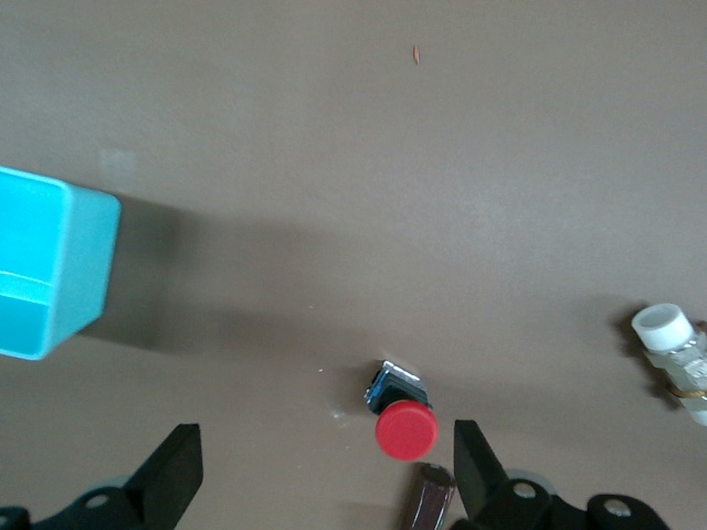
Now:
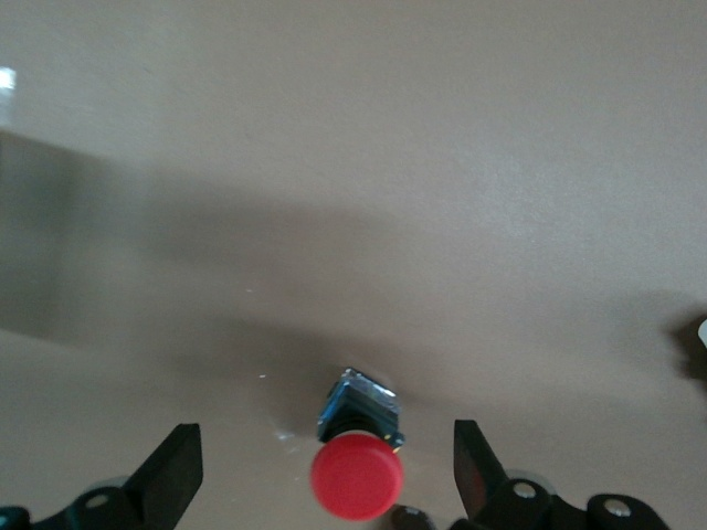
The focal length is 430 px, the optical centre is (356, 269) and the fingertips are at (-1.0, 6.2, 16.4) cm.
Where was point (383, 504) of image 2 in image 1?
[426, 446]
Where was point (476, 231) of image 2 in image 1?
[474, 257]
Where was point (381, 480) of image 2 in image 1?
[424, 431]
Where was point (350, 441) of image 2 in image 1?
[400, 407]
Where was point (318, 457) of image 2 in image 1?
[379, 419]
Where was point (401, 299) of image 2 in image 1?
[421, 308]
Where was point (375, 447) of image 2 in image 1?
[418, 409]
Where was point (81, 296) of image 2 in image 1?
[181, 316]
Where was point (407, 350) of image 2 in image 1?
[427, 345]
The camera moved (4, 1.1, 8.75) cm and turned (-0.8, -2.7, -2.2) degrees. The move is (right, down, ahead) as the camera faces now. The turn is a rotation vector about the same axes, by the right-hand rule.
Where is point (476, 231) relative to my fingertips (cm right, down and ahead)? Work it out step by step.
Same point in image 1: (474, 257)
Lens distortion: small
Without the rotation = (474, 257) rotated by (0.8, 2.7, 2.2) degrees = (497, 256)
Disparity in y = 256 - 231 = 25 px
Pixels from centre = 256 - 269 = -13 px
Depth = (focal length · move down - pixels from centre · move ahead) / disparity = (430 · 1.1 - (-13) · 8.75) / 25 = (473 - (-113.75)) / 25 = 586.75 / 25 = 23.5 cm
Right of the camera = (x - centre x) · depth / focal length = (476 - 356) · 23.5 / 430 = 6.6 cm
Down from the camera = (y - centre y) · depth / focal length = (231 - 269) · 23.5 / 430 = -2.1 cm
From the fingertips = (right, down, depth) - fingertips = (6.6, -2.1, 23.5) - (-1.0, 6.2, 16.4) = (7.6, -8.3, 7.1) cm
Between the fingers? no
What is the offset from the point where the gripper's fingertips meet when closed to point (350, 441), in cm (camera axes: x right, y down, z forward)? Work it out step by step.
Same point in image 1: (400, 407)
Lens distortion: small
Without the rotation = (400, 407) rotated by (0.8, 2.7, 2.2) degrees = (415, 403)
Disparity in x = 415 - 350 = 65 px
Pixels from centre = 415 - 356 = 59 px
Depth = (focal length · move right - pixels from centre · move ahead) / disparity = (430 · 4 - 59 · 8.75) / 65 = (1720 - 516.25) / 65 = 1203.75 / 65 = 18.5 cm
Right of the camera = (x - centre x) · depth / focal length = (350 - 356) · 18.5 / 430 = -0.3 cm
Down from the camera = (y - centre y) · depth / focal length = (441 - 269) · 18.5 / 430 = 7.4 cm
From the fingertips = (right, down, depth) - fingertips = (-0.3, 7.4, 18.5) - (-1.0, 6.2, 16.4) = (0.7, 1.2, 2.1) cm
Between the fingers? no
